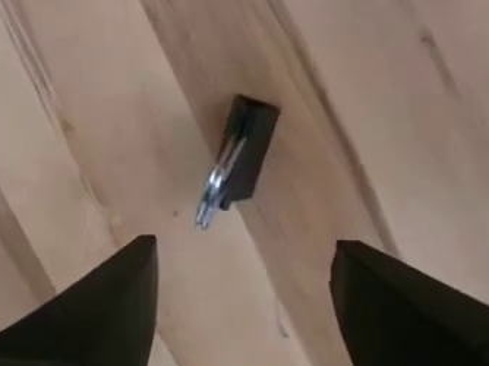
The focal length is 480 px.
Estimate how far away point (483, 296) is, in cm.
14.8
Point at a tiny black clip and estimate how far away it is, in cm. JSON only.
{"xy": [240, 148], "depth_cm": 15.0}
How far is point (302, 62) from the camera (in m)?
0.144
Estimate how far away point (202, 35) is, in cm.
15.0
